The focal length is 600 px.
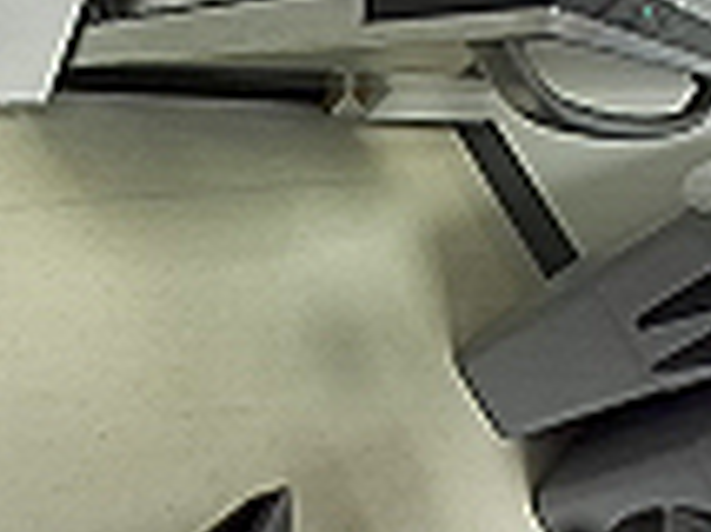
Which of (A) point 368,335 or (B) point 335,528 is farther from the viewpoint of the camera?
(A) point 368,335

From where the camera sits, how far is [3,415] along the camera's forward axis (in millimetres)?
733

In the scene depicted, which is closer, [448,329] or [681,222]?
[681,222]

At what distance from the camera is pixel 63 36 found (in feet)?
2.27

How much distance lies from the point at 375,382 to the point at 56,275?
21.19 inches

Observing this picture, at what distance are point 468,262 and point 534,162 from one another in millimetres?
341

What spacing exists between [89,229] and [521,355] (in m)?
0.76

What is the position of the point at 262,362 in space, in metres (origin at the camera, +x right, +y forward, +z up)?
(-0.146, 0.960, -0.152)

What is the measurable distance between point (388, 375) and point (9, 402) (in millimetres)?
597

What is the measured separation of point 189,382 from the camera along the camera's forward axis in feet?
2.87

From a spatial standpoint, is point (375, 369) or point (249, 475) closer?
point (249, 475)

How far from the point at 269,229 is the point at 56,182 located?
1.159 ft

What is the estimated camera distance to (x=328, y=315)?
1088 millimetres

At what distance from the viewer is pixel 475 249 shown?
148.7 centimetres

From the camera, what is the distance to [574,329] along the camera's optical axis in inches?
40.47

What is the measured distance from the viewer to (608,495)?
1036mm

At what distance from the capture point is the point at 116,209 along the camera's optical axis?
941 mm

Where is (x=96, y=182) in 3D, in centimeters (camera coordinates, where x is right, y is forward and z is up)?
(-39.7, 94.3, 12.8)

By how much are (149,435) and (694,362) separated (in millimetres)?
658

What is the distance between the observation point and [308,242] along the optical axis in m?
1.15

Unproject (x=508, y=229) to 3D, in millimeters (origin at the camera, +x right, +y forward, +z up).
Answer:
(420, 1640, 100)
